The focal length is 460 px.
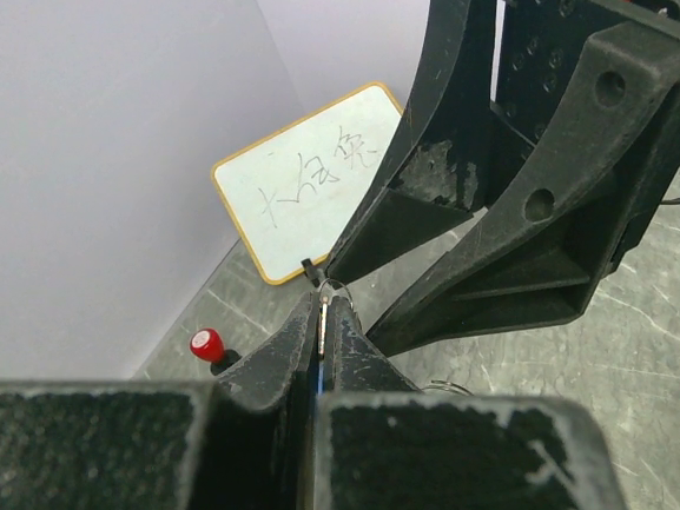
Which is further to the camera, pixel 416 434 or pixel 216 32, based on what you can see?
pixel 216 32

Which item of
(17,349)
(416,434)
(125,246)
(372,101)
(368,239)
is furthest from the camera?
(372,101)

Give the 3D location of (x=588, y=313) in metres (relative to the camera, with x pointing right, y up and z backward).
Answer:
(0.261, -0.062, -0.477)

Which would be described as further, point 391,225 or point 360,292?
point 360,292

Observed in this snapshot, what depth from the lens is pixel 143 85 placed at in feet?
2.046

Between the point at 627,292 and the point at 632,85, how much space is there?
458mm

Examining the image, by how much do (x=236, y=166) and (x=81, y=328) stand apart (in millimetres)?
303

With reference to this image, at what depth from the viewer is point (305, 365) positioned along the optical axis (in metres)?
0.095

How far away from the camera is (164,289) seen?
703 mm

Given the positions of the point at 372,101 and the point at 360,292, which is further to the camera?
the point at 372,101

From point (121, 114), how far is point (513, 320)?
59.9 centimetres

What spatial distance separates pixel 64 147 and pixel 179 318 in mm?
284

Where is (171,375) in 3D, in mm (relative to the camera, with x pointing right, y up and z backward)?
(-228, -163, -626)

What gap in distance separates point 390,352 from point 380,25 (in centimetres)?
65.3

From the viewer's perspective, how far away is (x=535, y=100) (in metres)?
0.148

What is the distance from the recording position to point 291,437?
0.078 m

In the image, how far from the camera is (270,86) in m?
0.814

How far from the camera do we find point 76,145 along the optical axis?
0.565 m

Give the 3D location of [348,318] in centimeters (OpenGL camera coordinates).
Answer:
(0.2, -1.6, -12.0)

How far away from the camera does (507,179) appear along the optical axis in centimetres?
17.9

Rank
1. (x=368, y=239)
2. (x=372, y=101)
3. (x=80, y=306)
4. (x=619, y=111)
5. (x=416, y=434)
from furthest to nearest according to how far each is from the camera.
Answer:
(x=372, y=101) → (x=80, y=306) → (x=368, y=239) → (x=619, y=111) → (x=416, y=434)

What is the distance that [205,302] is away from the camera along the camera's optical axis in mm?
707

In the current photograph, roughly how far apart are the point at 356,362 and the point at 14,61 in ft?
1.927
